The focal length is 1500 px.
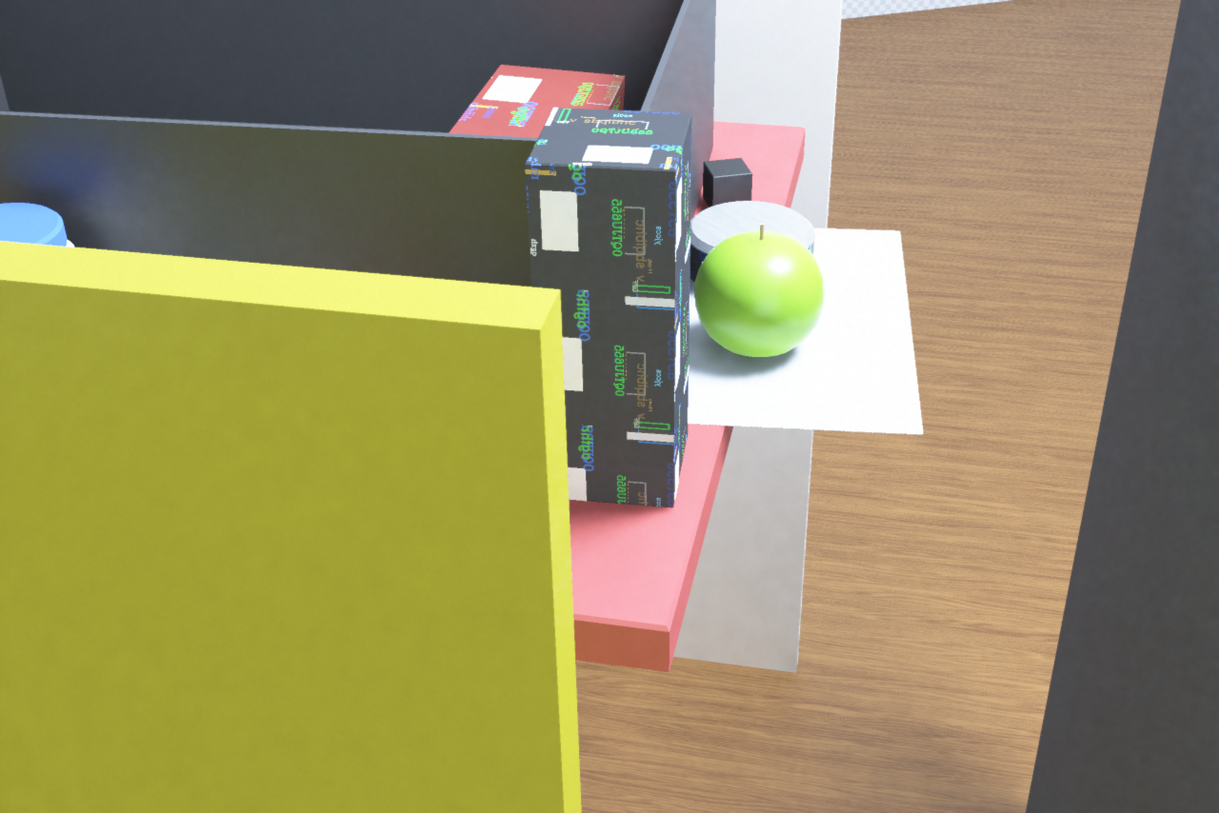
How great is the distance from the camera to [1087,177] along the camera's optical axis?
2939mm

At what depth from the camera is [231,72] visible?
3.984ft

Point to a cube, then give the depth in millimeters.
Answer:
(727,181), 1071 millimeters

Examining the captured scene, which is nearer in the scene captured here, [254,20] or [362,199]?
[362,199]

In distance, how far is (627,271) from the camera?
0.71 metres

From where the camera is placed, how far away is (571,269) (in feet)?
2.36

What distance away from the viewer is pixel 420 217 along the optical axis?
80.5cm

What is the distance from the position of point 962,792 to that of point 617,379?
104.3 cm

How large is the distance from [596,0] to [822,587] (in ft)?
3.24

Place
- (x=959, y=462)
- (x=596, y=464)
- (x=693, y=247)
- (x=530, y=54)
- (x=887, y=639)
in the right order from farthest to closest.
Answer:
1. (x=959, y=462)
2. (x=887, y=639)
3. (x=530, y=54)
4. (x=693, y=247)
5. (x=596, y=464)

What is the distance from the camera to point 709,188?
108.1 centimetres

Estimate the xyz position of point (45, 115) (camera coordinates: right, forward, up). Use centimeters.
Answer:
(-30.5, 81.0, 15.7)

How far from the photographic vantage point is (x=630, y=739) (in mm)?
1695

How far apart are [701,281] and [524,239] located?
0.14m

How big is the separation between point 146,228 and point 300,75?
1.327ft

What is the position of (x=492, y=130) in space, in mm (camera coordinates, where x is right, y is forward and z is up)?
(-77, 993, 182)

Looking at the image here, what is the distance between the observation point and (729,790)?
1.63 meters

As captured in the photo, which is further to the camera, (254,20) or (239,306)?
(254,20)
